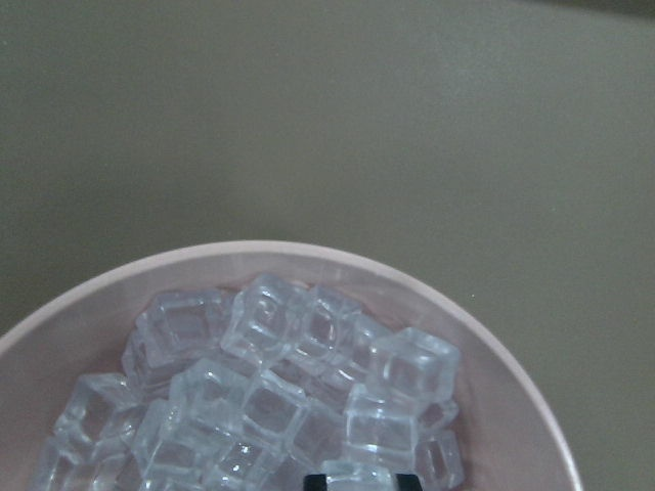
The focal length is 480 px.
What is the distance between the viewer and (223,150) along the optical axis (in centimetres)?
23.3

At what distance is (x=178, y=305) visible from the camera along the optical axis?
20.2 centimetres

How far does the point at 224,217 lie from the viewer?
0.752 ft

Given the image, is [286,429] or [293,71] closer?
[286,429]

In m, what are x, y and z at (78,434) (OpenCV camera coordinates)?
(-0.100, 0.075, 0.190)

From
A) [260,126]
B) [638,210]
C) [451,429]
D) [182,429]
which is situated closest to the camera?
[182,429]

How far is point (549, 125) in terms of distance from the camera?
25.8 centimetres

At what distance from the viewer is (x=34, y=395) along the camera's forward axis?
20.1 cm

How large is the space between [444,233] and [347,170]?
0.06m

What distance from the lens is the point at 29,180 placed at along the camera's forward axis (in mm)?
219

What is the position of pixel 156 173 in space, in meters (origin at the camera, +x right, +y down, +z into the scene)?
(-0.082, -0.036, 0.228)

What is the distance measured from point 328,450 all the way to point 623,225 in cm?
19.9

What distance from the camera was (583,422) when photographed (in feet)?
0.80

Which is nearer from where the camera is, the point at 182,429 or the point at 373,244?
the point at 182,429

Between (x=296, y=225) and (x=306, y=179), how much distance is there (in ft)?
0.08

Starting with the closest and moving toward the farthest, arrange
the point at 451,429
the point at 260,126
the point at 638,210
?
1. the point at 451,429
2. the point at 260,126
3. the point at 638,210

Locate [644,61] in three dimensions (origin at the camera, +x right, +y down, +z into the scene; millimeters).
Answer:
(181, -107, 271)

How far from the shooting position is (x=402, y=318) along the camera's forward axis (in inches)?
8.98

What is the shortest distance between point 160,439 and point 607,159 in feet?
0.86

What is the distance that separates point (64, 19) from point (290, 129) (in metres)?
0.12

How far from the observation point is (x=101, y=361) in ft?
0.68

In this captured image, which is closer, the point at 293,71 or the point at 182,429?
the point at 182,429

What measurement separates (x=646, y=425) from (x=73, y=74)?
33.8 cm
